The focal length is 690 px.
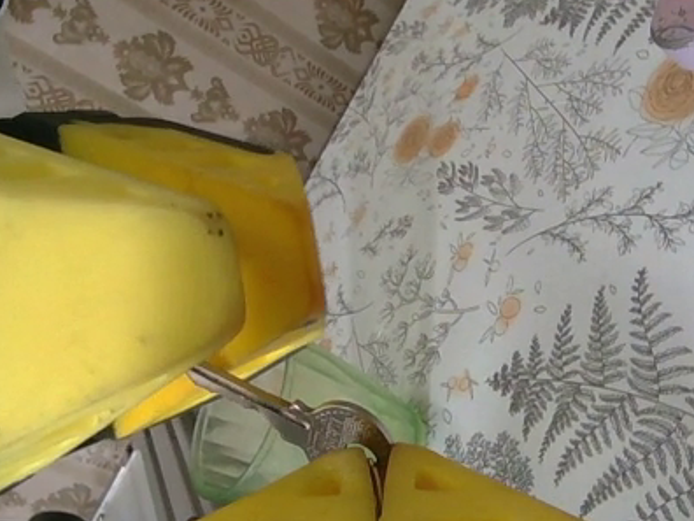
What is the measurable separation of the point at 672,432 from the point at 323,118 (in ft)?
1.711

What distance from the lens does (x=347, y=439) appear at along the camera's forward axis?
9.7 cm

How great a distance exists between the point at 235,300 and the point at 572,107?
12.66 inches

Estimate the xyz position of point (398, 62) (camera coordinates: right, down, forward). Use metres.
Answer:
(0.044, -0.167, 0.568)

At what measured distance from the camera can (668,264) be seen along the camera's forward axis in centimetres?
26.9

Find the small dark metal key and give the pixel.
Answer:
(262, 407)

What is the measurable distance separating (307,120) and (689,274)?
489 mm

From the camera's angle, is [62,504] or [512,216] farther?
[62,504]

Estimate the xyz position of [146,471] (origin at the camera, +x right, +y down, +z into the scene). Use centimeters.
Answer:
(-18.0, 18.8, 62.7)

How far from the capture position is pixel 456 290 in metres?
0.374

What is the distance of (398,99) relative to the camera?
537 mm

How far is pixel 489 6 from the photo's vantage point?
1.582 feet

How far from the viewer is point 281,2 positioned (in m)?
0.655

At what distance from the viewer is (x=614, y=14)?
36.1 centimetres

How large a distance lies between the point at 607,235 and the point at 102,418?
267 millimetres

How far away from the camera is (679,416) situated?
0.785 feet

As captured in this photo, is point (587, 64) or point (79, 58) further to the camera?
point (79, 58)
